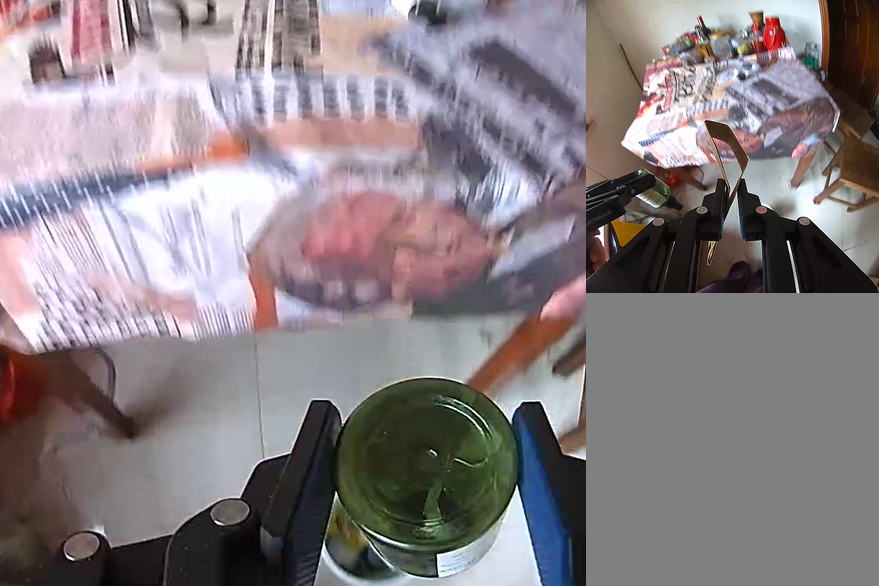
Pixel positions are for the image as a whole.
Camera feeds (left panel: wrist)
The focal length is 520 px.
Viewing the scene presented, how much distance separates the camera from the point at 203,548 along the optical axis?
0.237ft

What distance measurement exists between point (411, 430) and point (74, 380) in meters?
0.705

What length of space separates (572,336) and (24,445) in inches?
49.15

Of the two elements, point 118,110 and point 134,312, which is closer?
point 118,110

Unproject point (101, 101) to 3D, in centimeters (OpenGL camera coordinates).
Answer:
(-15.3, 14.0, -35.5)

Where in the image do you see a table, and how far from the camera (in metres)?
(278, 126), 0.343 metres

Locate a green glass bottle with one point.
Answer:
(427, 472)

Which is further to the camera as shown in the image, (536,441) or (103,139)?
(103,139)

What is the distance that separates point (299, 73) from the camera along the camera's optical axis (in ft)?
1.233

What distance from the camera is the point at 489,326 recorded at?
3.608 feet

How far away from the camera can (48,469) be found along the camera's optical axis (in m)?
0.907

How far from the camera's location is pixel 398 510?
10.1cm

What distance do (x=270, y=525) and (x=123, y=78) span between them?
381 mm

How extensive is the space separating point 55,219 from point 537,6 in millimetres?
554

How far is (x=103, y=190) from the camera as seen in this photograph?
315mm

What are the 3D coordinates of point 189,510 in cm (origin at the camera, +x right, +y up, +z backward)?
(-21.2, -39.6, -89.0)

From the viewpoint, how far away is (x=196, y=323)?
1.539 feet

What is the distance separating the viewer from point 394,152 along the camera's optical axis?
334mm

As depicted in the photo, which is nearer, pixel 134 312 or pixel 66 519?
pixel 134 312
